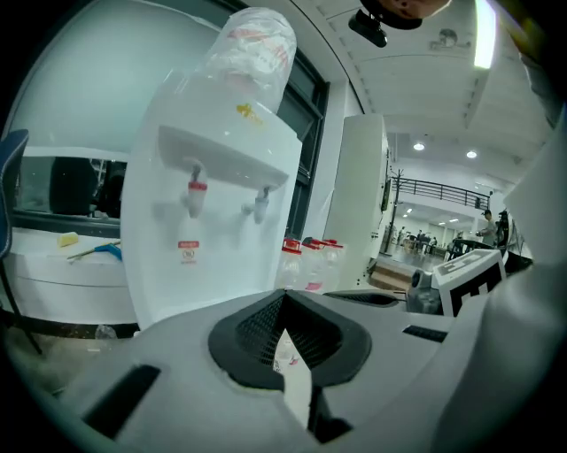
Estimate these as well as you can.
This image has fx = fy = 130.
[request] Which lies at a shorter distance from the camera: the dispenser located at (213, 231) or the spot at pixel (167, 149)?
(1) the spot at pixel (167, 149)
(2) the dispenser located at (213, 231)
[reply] 1
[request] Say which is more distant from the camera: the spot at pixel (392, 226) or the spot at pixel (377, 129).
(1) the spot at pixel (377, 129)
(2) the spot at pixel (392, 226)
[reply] 2
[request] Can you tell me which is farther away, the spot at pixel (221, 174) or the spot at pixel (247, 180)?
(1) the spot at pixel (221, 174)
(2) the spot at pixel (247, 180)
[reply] 2
